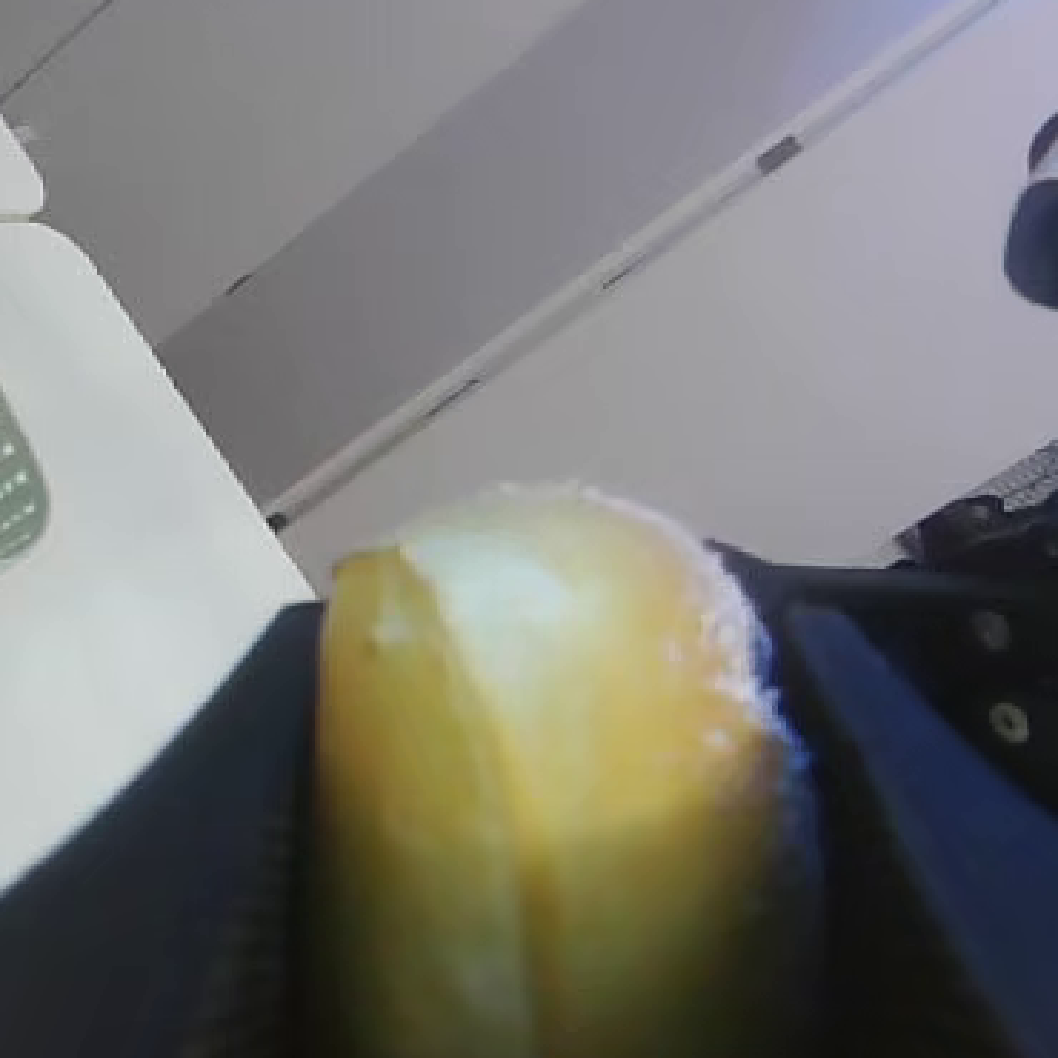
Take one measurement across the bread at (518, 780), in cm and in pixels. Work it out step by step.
True size ≈ 3.3 cm
Edge pixels: (315, 780), (796, 780)
Size in the image = 796 - 315 = 481 px
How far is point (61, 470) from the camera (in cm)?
63.0
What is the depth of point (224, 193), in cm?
174.2
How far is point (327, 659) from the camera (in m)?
0.104
